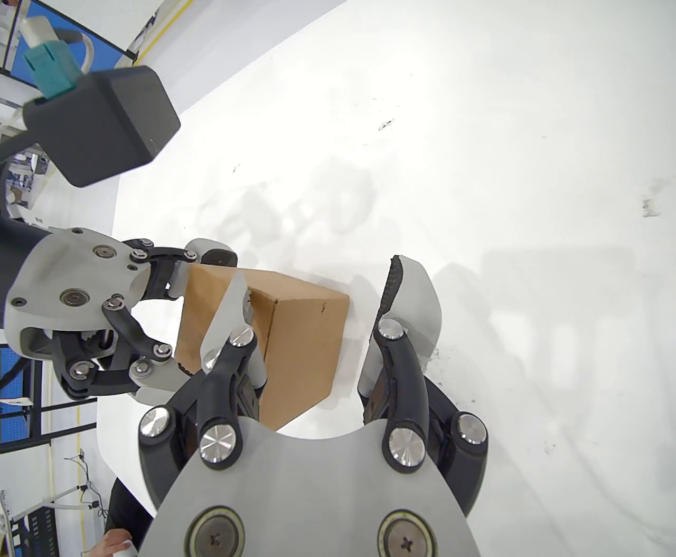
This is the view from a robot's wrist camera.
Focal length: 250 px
**Need the farther of the surface at [294, 92] and the surface at [540, 24] from the camera.
A: the surface at [540, 24]
B: the surface at [294, 92]**
B: the surface at [294, 92]

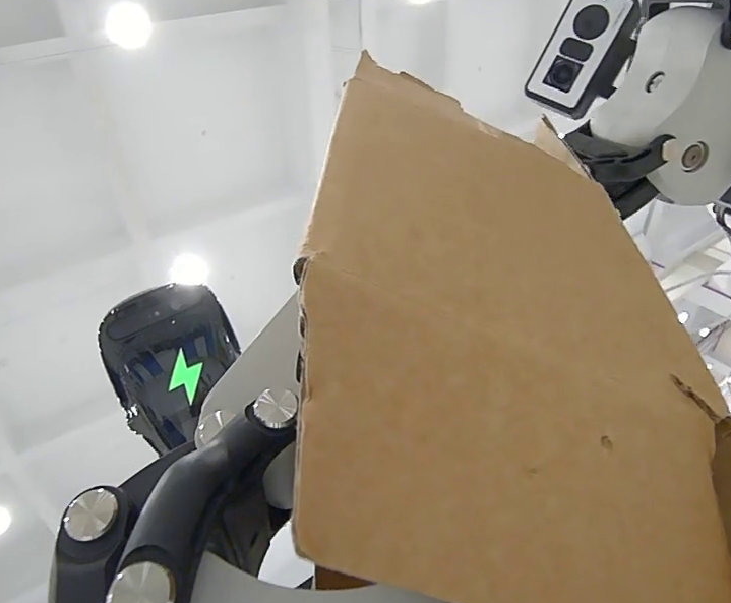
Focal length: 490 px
**Need the farther of the surface at [713, 189] and the surface at [560, 402] from the camera.
A: the surface at [560, 402]
B: the surface at [713, 189]**
B: the surface at [713, 189]

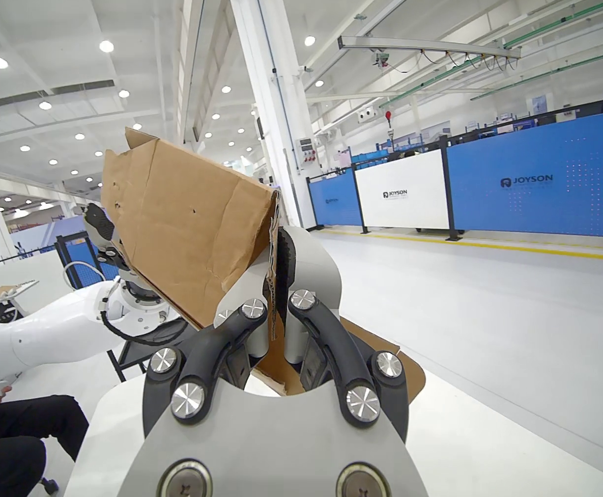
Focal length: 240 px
**Need the farther of the surface at [322, 393] and the surface at [497, 22] from the camera.
A: the surface at [497, 22]
B: the surface at [322, 393]**
A: the surface at [497, 22]

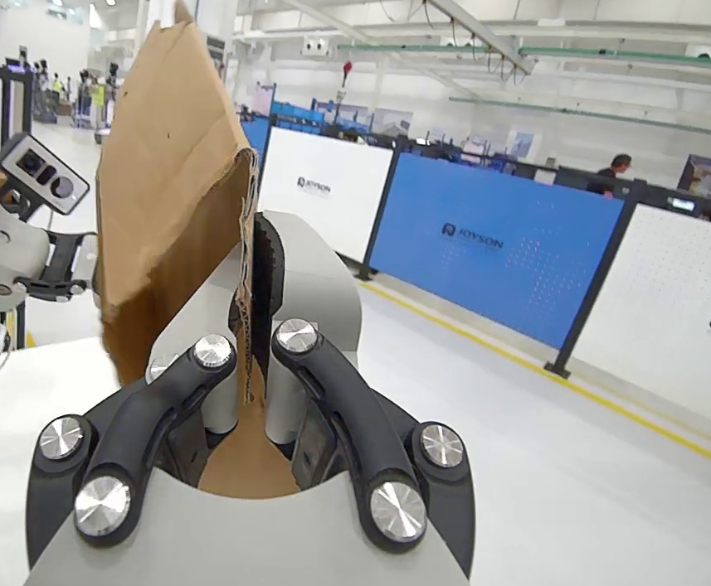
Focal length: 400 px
**Need the farther of the surface at [393, 378] and the surface at [456, 278] from the camera.
A: the surface at [456, 278]
B: the surface at [393, 378]**
A: the surface at [456, 278]

